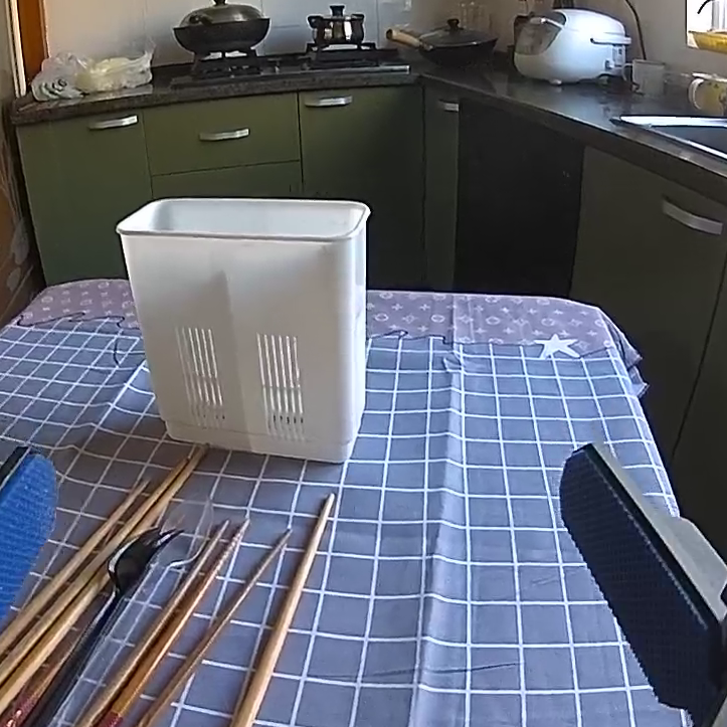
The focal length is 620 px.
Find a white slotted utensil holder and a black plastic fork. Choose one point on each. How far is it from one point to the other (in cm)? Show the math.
White slotted utensil holder: at (251, 317), depth ≈ 35.3 cm
Black plastic fork: at (96, 628), depth ≈ 27.0 cm
Gap across the image ≈ 17.5 cm
Depth gap = 35.3 - 27.0 = 8.3 cm
Total distance = sqrt(gap across the image^2 + depth gap^2) = sqrt(17.5^2 + 8.3^2) = 19.4 cm
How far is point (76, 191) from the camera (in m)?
1.82
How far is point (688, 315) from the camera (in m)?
0.82
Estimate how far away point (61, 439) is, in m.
0.43
